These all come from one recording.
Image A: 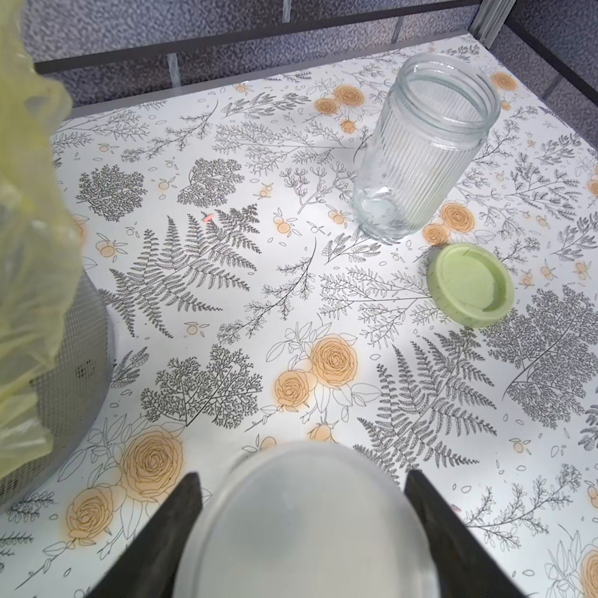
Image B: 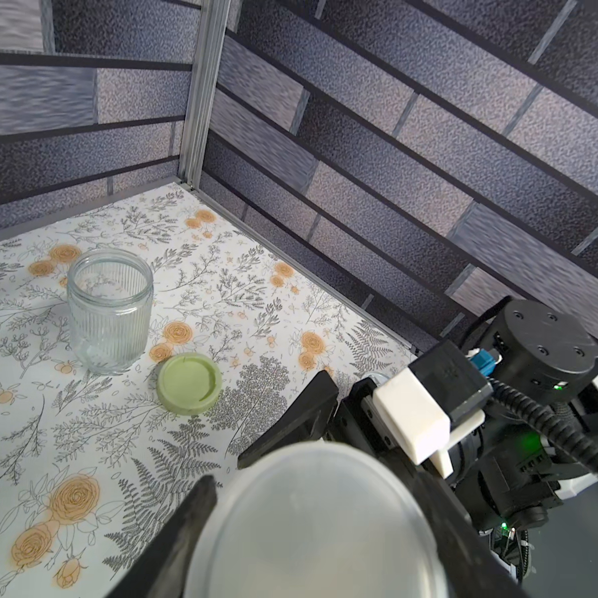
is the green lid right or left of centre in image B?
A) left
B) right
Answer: A
